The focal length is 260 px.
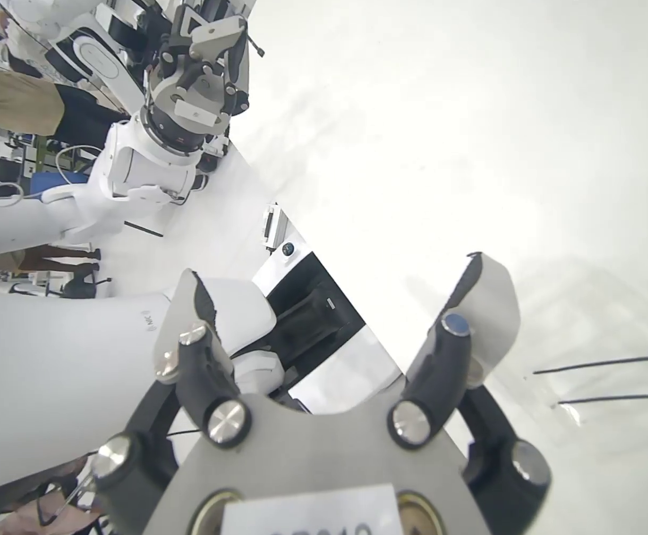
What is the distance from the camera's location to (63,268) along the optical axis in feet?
11.753

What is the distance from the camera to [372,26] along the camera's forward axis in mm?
318

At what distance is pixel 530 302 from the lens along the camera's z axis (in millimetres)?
213

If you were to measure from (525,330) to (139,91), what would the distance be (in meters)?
2.142

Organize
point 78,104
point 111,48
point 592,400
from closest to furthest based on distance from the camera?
1. point 592,400
2. point 111,48
3. point 78,104

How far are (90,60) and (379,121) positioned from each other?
184.9 centimetres

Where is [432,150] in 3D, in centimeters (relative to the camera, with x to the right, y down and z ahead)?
(12.7, -13.6, 26.9)

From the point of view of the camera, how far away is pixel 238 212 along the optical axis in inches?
68.21

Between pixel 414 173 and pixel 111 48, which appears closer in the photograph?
pixel 414 173

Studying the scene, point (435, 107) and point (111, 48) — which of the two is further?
point (111, 48)

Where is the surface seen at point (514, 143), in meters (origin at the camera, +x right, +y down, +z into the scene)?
(0.186, -0.120, 0.224)

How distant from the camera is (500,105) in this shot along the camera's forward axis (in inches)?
9.10

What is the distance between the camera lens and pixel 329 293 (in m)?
0.841

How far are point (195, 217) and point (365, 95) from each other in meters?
2.152

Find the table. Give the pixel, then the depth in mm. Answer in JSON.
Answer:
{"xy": [461, 123], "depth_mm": 251}

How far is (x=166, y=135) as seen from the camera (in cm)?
26.7

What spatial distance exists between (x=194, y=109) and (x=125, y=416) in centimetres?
39.1

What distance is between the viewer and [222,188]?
6.066ft
